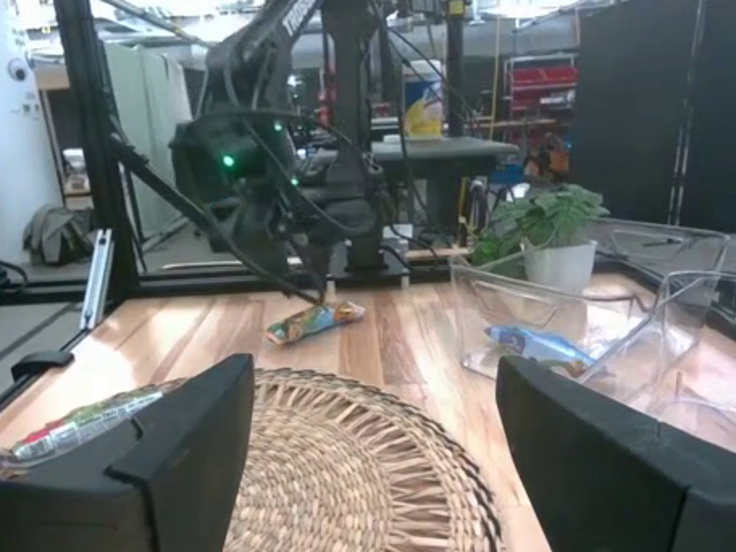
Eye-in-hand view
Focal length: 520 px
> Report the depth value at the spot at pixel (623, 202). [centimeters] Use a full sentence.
In this image, the depth of the spot at pixel (623, 202) is roughly 421.6 cm.
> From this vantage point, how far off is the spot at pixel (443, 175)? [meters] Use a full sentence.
Seen from the camera, the spot at pixel (443, 175) lies at a depth of 1.285 m.
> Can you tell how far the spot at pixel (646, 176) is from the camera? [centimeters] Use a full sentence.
The spot at pixel (646, 176) appears at a camera distance of 395.1 cm.
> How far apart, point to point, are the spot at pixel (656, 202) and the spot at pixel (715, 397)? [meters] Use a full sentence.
The estimated distance from the spot at pixel (715, 397) to the spot at pixel (656, 202) is 3.982 m.
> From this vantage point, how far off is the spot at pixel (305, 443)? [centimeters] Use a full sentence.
The camera sees the spot at pixel (305, 443) at a depth of 40.2 cm.
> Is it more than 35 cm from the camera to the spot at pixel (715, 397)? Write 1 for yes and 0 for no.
1
